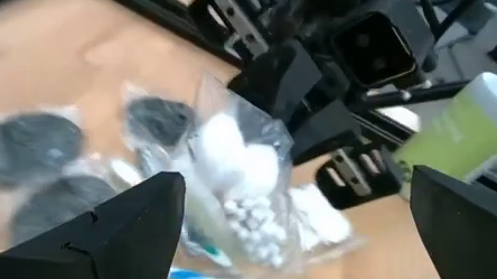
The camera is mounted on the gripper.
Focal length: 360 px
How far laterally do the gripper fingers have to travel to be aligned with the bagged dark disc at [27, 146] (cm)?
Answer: left: 24.0
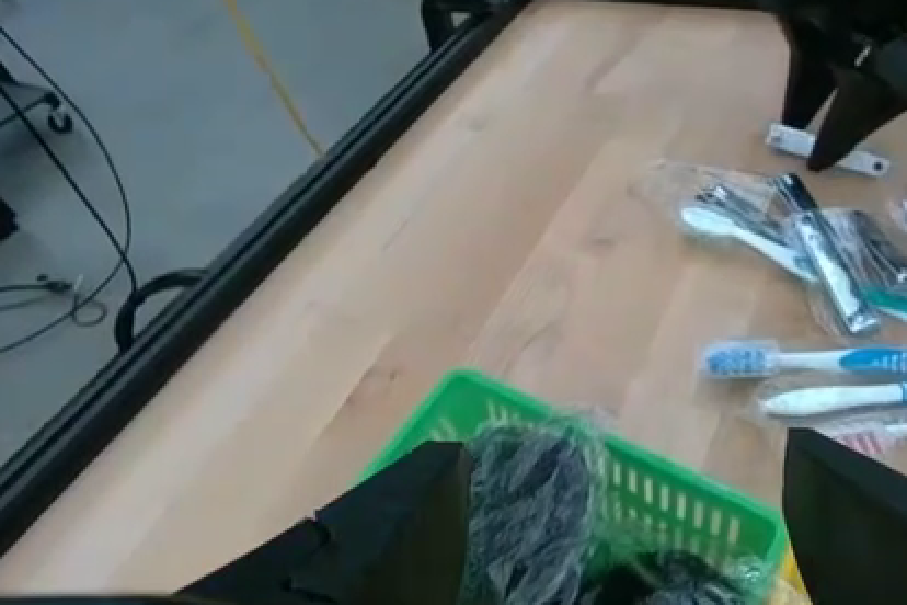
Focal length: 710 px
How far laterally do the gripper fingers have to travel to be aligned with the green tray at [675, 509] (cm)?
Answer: right: 3.4
